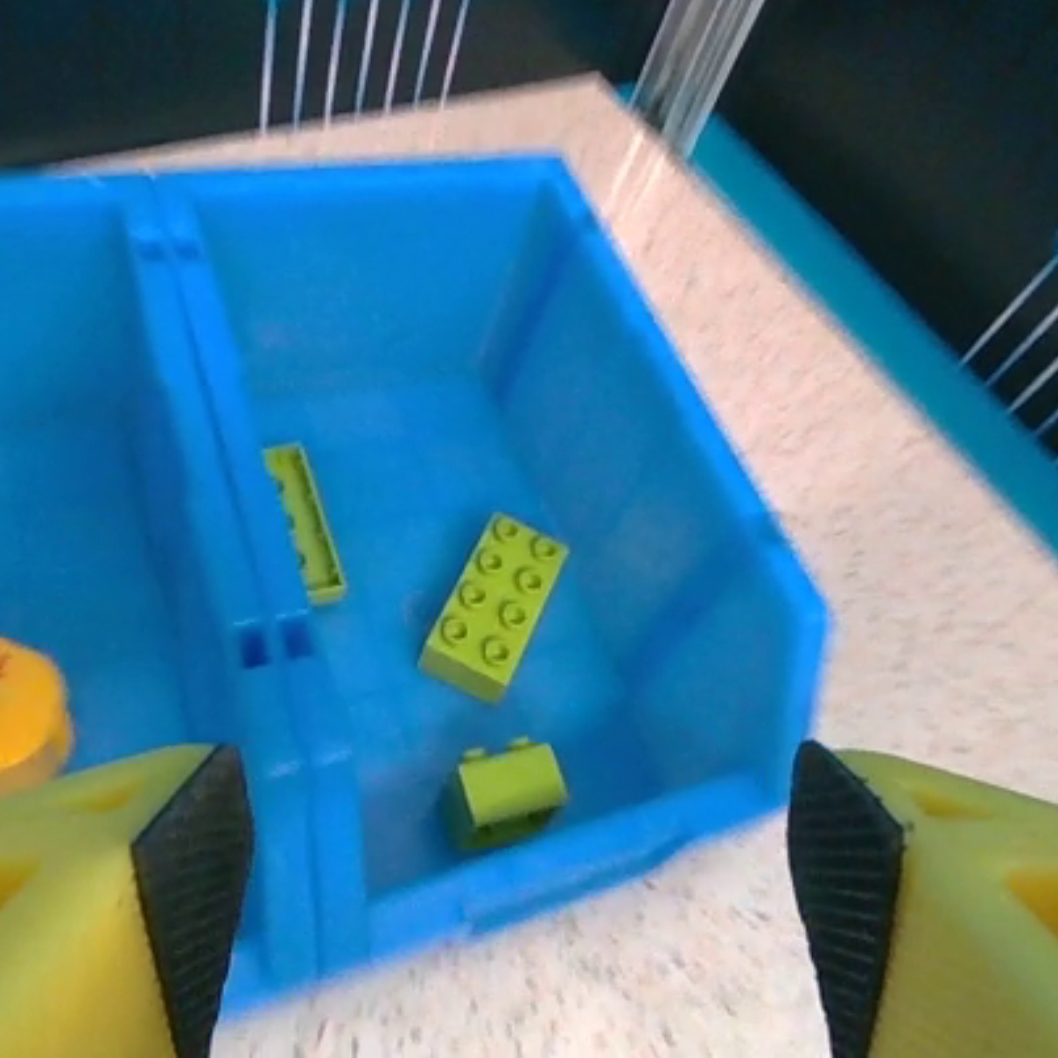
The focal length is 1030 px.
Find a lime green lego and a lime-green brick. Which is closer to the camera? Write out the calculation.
Lime green lego: at (481, 636), depth ≈ 35.8 cm
Lime-green brick: at (502, 796), depth ≈ 31.2 cm
Comparison: 31.2 < 35.8
Answer: lime-green brick
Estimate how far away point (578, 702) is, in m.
0.374
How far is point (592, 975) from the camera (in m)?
0.320
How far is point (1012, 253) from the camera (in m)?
0.532
